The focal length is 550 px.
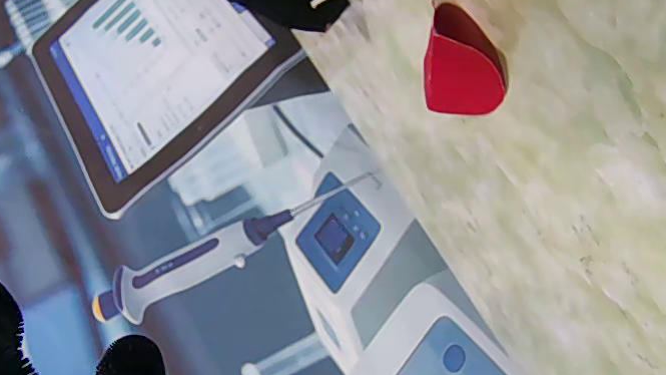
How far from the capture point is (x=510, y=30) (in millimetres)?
296

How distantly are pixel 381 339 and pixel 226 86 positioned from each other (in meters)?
0.446

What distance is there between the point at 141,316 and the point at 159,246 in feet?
0.332

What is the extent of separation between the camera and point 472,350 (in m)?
0.655

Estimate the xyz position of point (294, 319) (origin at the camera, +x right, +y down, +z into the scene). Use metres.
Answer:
(-0.048, 0.165, 0.675)

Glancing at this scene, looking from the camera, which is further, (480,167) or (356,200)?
(356,200)

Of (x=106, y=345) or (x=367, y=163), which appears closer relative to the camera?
(x=106, y=345)

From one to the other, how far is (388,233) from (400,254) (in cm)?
3.2

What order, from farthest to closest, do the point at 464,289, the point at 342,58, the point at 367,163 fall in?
the point at 367,163 → the point at 464,289 → the point at 342,58

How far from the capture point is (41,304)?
0.697 meters

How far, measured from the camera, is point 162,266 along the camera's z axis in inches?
28.27

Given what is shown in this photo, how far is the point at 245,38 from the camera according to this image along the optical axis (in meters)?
0.888

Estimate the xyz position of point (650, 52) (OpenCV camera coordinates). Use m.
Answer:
(0.109, -0.046, 0.219)

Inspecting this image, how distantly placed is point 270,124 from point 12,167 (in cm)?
41.4

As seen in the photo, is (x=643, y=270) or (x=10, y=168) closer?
(x=643, y=270)

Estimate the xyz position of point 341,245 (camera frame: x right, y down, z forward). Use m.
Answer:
(0.008, 0.075, 0.718)

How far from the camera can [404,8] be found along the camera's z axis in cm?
40.0

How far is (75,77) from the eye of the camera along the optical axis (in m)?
0.877

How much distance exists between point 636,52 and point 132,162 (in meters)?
0.702

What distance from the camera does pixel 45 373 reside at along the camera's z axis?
654 mm

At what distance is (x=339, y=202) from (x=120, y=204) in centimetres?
31.5

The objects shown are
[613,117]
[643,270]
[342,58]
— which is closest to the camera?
[613,117]

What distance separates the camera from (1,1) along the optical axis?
96.4 cm
